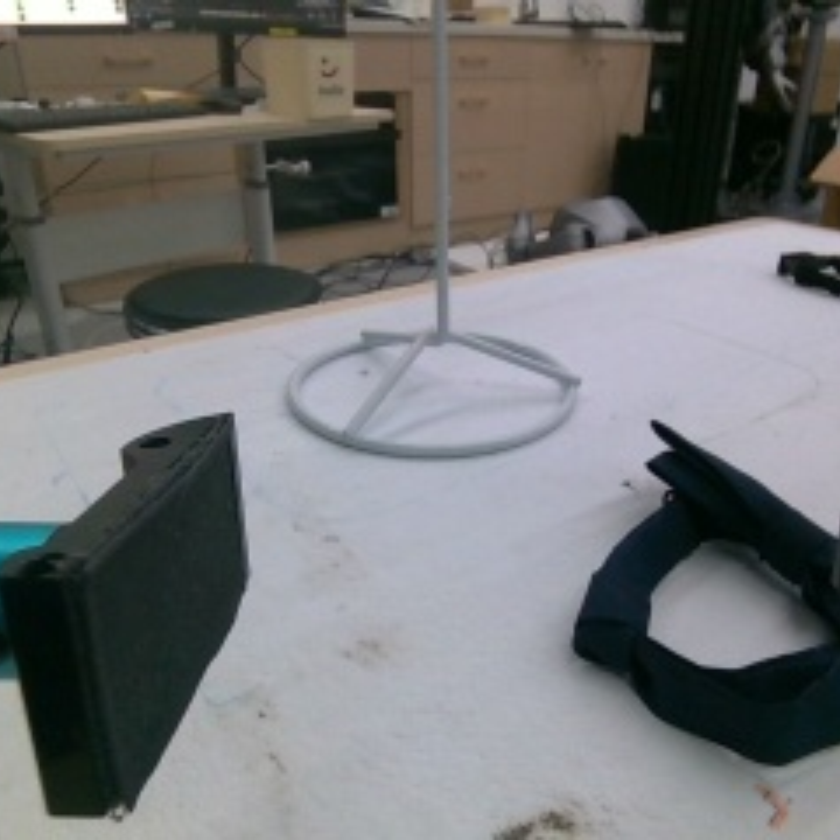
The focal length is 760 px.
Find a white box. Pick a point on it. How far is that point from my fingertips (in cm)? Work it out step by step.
Where the fingertips would meet: at (530, 469), depth ≈ 11.4 cm
White box: at (309, 61), depth ≈ 150.4 cm
Ahead = object depth - fingertip depth = 150.4 - 11.4 = 139.0 cm
Right of the fingertips ≈ -32.0 cm
Down from the fingertips ≈ -71.9 cm
Distance = √(ahead² + right² + down²) = √(139.0² + (-32.0)² + (-71.9)²) = 159.7 cm
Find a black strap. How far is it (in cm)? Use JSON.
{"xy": [782, 708], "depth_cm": 17.4}
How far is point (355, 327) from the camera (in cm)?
44.6
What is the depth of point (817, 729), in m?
0.18
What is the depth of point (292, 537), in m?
0.26
